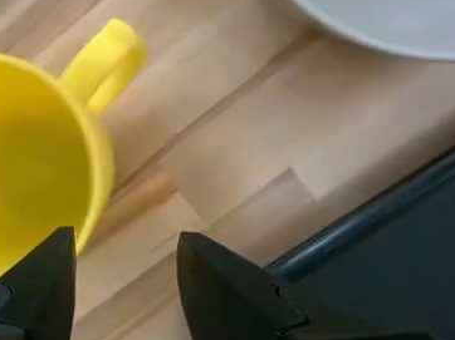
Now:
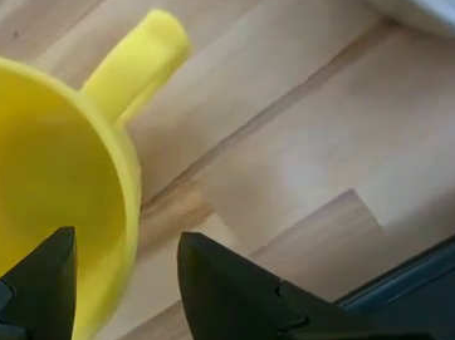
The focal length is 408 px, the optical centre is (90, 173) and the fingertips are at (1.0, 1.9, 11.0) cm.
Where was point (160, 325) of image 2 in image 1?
[134, 291]
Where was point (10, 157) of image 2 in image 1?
[7, 143]
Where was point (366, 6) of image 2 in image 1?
[293, 21]
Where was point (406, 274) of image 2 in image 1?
[332, 232]
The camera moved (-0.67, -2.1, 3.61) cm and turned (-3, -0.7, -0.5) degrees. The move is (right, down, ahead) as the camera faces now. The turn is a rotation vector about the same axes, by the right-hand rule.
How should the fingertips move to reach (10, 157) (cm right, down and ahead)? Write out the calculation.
Same point in image 1: (7, 143)
Lens distortion: small
With the camera's turn undone = (7, 143) rotated by (3, 0.7, 0.5) degrees = (12, 121)
Shift in y = 121 - 157 = -36 px
Pixels from centre = 121 - 173 = -52 px
Depth = (focal length * move down - pixels from centre * move ahead) / shift = (408 * (-2.1) - (-52) * 3.61) / (-36) = (-856.8 - (-187.72)) / (-36) = -669.08 / (-36) = 18.6 cm
Right of the camera = (x - centre x) * depth / focal length = (10 - 90) * 18.6 / 408 = -3.6 cm
Down from the camera = (y - centre y) * depth / focal length = (157 - 173) * 18.6 / 408 = -0.7 cm
From the fingertips = (right, down, depth) - fingertips = (-3.6, -0.7, 18.6) - (1.0, 1.9, 11.0) = (-4.6, -2.6, 7.6) cm
Between the fingers? no
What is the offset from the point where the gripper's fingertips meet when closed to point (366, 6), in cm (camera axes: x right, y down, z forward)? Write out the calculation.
Same point in image 1: (293, 21)
Lens distortion: small
With the camera's turn undone = (293, 21) rotated by (3, 0.7, 0.5) degrees = (305, -3)
Shift in x = 305 - 366 = -61 px
Pixels from centre = 305 - 90 = 215 px
Depth = (focal length * move right - pixels from centre * move ahead) / shift = (408 * (-0.67) - 215 * 3.61) / (-61) = (-273.36 - 776.15) / (-61) = -1049.51 / (-61) = 17.2 cm
Right of the camera: about 11.8 cm
Down from the camera: about -7.1 cm
From the fingertips = (right, down, depth) - fingertips = (11.8, -7.1, 17.2) - (1.0, 1.9, 11.0) = (10.8, -9.0, 6.2) cm
Between the fingers? no
